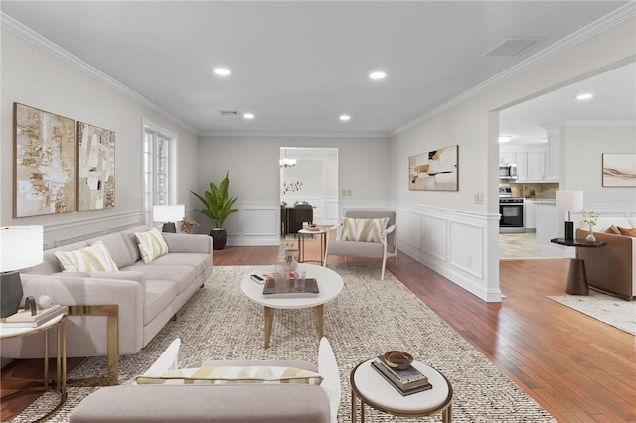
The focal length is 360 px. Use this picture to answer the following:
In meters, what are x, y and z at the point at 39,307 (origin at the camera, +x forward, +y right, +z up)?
(2.03, -1.55, -0.53)

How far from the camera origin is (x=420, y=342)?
9.32 feet

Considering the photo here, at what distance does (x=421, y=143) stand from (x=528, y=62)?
267 centimetres

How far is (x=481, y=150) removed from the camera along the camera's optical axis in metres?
4.11

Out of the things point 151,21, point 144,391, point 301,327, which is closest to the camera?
point 144,391

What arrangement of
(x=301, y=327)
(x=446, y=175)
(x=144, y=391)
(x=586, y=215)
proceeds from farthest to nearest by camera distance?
(x=586, y=215) → (x=446, y=175) → (x=301, y=327) → (x=144, y=391)

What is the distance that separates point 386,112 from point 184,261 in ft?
11.8

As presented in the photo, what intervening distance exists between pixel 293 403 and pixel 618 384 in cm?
247

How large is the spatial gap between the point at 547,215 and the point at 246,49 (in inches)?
266

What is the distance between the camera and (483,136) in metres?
4.07

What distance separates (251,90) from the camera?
4.29 metres

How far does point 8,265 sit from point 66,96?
194 centimetres

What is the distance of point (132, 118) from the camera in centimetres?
448

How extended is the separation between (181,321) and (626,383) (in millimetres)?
3308

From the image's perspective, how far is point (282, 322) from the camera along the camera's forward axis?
329 cm

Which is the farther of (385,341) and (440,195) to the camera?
(440,195)

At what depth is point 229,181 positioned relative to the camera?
7461 mm

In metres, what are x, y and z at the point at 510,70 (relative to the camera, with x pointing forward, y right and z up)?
(3.50, 1.85, 1.35)

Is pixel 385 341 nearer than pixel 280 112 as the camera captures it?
Yes

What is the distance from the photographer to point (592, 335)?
3.01 meters

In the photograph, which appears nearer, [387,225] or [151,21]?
[151,21]

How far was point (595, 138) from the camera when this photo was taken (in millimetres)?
6324

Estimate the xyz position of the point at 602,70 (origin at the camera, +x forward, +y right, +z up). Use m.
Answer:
(2.62, 2.05, 1.02)
